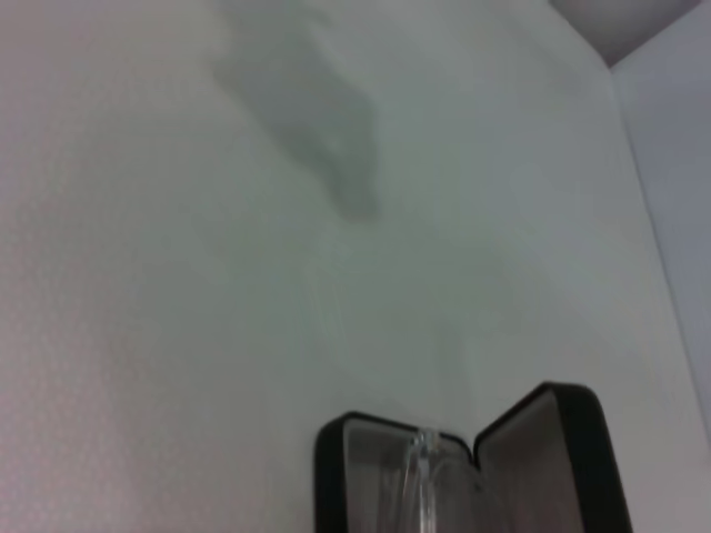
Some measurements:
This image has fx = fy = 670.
<question>How far into the scene is the point at (572, 291), counting from the camera (cm)?</question>
<answer>approximately 44.2 cm</answer>
<question>How far off is the point at (243, 259) from whoever took this picture (cm)?</question>
<answer>approximately 25.9 cm</answer>
<question>Let me know the depth of the point at (22, 149). Use cm.</question>
<answer>approximately 21.7 cm</answer>
<question>Guess how far the point at (654, 52) is from the lens. Use cm.</question>
<answer>approximately 65.5 cm</answer>
<question>is the point at (241, 228) more distant from the lens than the point at (14, 242)</question>
<answer>yep</answer>
<question>Tell me how far into the scene the point at (7, 386) sits, measured from the camera. Use cm.</question>
<answer>approximately 18.8 cm</answer>
